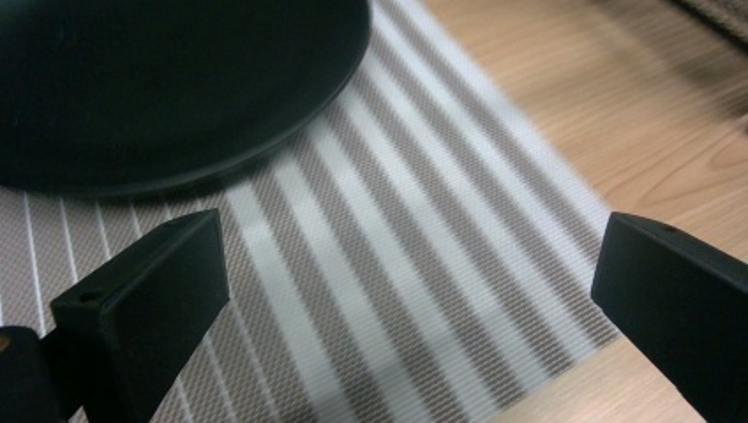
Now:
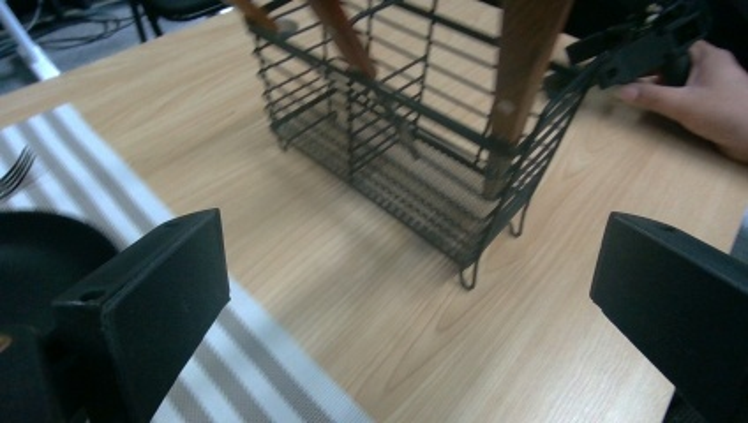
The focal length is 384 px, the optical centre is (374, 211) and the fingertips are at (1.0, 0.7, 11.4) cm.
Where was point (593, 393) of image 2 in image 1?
out of view
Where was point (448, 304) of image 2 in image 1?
[727, 144]
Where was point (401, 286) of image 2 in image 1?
[664, 109]
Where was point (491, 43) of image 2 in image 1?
out of view
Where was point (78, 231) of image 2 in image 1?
out of view
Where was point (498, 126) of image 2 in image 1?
out of view
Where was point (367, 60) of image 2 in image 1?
out of view
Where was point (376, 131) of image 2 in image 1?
out of view
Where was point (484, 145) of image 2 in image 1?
out of view
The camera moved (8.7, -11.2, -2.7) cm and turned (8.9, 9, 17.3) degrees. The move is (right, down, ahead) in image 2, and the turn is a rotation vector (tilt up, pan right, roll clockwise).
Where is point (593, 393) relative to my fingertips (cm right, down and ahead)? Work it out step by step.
In image 1: out of view, so can't triangulate
Depth by eye ≈ 22.3 cm
Right of the camera ≈ 12.9 cm
Down from the camera ≈ 10.7 cm
From the fingertips = (right, down, depth) − fingertips = (12.9, 10.7, 22.3) − (1.0, 0.7, 11.4) = (11.9, 10.0, 10.9) cm
Is that point where the fingertips would close? no
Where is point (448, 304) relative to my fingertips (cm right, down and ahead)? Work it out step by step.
In image 1: (727, 144)
Lens distortion: small
Corrected for the turn = (727, 144) rotated by (-8.9, -9, -17.3) degrees = (600, 128)
Parallax in y = 128 − 304 = -176 px
Pixels from centre = 128 − 211 = -83 px
Depth = (focal length × move down − pixels from centre × move ahead) ÷ parallax = (384 × (-11.2) − (-83) × (-2.7)) ÷ (-176) = (-4300.8 − 224.1) ÷ (-176) = -4524.9 ÷ (-176) = 25.7 cm
Right of the camera = (x − centre x) × depth ÷ focal length = (448 − 374) × 25.7 ÷ 384 = 5.0 cm
Down from the camera = (y − centre y) × depth ÷ focal length = (304 − 211) × 25.7 ÷ 384 = 6.2 cm
From the fingertips = (right, down, depth) − fingertips = (5.0, 6.2, 25.7) − (1.0, 0.7, 11.4) = (4.0, 5.5, 14.3) cm
Is that point where the fingertips would close? no
